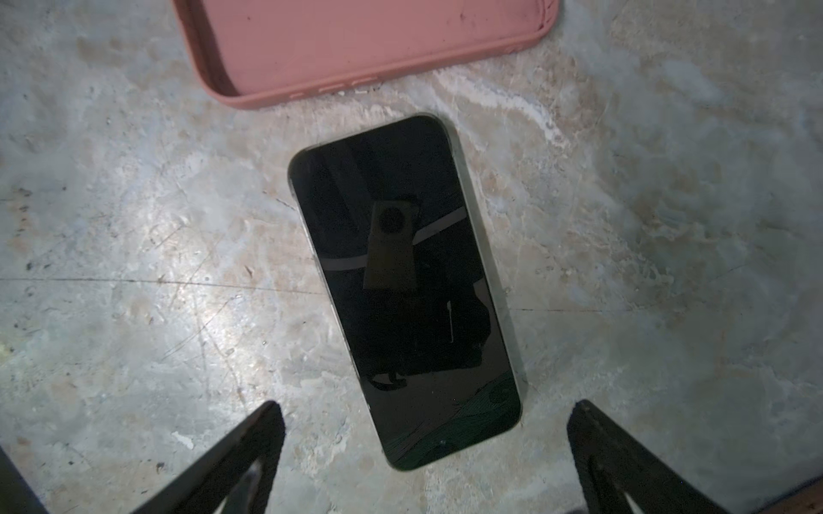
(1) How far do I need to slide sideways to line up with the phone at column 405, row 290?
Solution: Left 6mm
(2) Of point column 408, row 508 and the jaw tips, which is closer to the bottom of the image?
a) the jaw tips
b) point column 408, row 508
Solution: b) point column 408, row 508
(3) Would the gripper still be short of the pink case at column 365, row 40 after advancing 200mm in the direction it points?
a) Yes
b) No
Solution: b) No
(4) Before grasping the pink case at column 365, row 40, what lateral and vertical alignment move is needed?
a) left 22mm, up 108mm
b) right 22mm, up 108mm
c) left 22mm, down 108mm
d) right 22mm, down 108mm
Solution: a) left 22mm, up 108mm
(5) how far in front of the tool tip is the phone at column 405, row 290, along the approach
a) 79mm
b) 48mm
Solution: b) 48mm
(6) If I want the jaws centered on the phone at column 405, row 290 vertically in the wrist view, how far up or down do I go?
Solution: Up 15mm
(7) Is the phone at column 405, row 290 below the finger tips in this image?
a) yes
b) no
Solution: b) no
